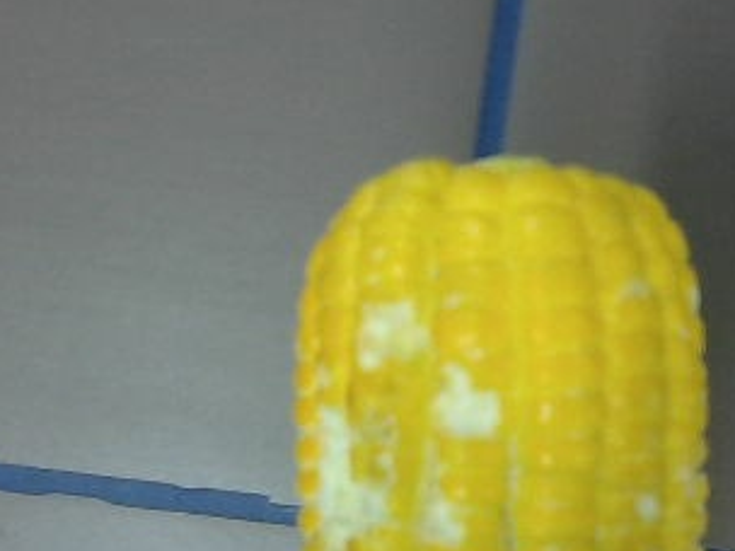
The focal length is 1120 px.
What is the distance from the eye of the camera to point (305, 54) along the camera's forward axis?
40.0cm

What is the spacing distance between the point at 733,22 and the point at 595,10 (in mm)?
47

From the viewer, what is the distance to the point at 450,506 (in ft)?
0.362

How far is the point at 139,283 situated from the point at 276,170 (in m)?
0.064

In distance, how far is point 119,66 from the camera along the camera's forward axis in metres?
0.405

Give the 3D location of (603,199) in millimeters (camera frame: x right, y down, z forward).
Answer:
(26, -8, 124)

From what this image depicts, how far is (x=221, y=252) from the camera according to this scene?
40.3 centimetres

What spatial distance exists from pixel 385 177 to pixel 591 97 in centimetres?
27.3

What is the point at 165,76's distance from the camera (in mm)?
404

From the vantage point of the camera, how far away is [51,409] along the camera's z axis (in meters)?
0.408

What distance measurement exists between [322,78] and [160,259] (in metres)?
0.086

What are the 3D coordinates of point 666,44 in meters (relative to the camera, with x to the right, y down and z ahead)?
(0.103, -0.079, 0.389)

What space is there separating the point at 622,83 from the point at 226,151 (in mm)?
140

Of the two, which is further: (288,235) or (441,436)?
(288,235)

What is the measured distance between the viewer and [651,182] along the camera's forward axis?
15.37 inches

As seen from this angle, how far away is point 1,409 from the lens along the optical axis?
410 millimetres

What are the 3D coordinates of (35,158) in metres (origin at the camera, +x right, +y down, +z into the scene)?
(-0.118, -0.041, 0.408)

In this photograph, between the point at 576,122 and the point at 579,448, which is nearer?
the point at 579,448

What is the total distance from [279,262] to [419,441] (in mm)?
292

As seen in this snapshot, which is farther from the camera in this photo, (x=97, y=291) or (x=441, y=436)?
(x=97, y=291)

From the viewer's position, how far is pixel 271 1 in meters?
0.400
